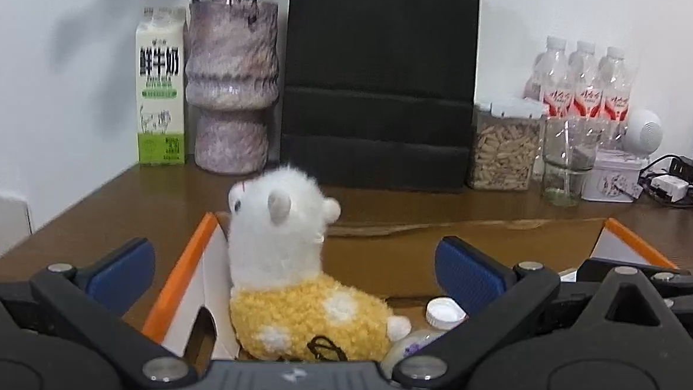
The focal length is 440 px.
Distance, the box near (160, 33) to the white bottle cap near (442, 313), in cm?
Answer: I get 51.5 cm.
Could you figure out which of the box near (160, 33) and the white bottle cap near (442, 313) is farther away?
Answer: Farther: the box
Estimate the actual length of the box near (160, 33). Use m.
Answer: 0.234 m.
